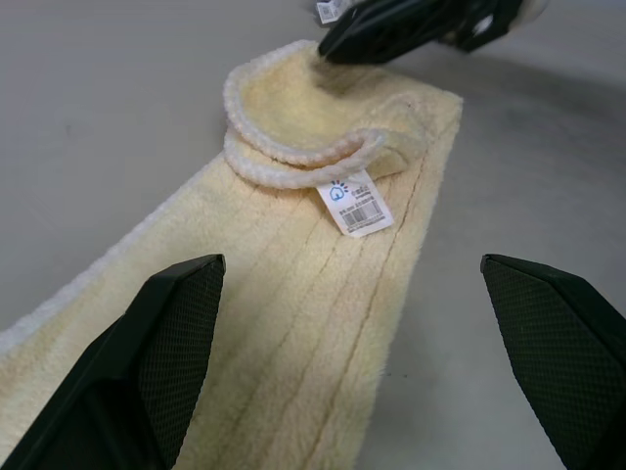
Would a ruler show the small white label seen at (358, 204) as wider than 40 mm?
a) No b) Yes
a
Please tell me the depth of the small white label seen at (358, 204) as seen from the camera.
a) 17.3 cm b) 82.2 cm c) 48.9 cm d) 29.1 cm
a
